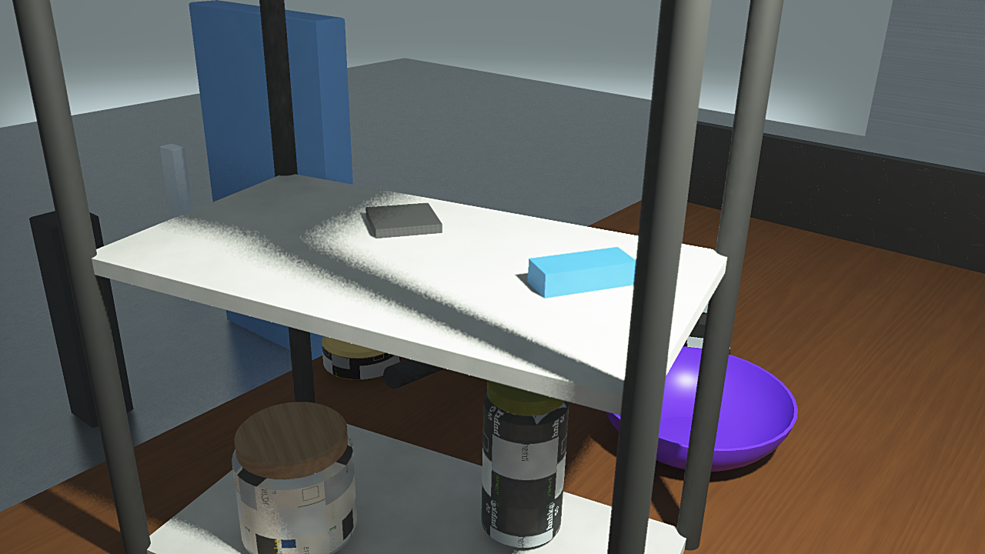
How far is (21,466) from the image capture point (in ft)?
6.29

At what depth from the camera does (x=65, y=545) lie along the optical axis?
0.66m

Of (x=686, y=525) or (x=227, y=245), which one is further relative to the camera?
(x=686, y=525)

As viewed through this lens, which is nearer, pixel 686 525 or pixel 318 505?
pixel 318 505

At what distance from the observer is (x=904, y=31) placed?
11.669 feet

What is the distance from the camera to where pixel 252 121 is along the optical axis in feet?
7.22

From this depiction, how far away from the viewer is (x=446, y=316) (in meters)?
0.48

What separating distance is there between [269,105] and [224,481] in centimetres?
32.1

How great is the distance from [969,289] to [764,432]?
54.6 cm

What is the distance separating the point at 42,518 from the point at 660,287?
582 mm

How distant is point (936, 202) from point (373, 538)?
967mm

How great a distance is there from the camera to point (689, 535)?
2.186ft

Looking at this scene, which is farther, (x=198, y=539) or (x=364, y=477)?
(x=364, y=477)

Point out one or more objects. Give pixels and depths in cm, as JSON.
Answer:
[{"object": "block", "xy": [581, 271], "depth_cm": 50.6}, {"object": "jar", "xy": [522, 465], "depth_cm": 61.5}]

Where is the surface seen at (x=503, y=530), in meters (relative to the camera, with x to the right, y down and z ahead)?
(0.009, 0.194, 0.645)

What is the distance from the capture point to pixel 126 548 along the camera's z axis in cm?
63.9

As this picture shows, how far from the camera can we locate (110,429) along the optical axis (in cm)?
59.4

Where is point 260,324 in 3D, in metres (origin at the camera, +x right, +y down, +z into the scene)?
(-0.685, 0.140, 2.483)
